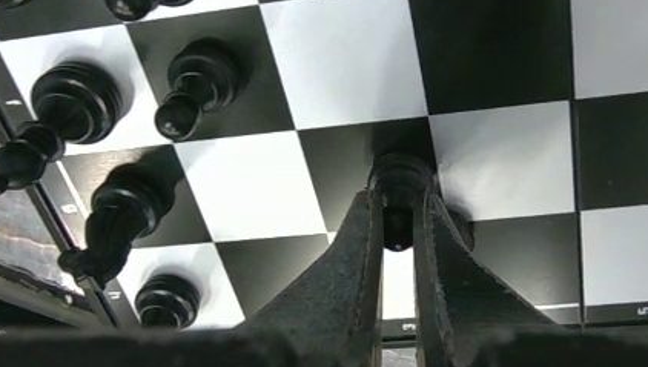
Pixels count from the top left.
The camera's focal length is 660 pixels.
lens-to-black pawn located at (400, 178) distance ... 149 mm
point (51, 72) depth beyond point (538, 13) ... 25 mm
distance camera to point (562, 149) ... 148 mm
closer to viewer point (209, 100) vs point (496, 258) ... point (209, 100)
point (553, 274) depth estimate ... 171 mm
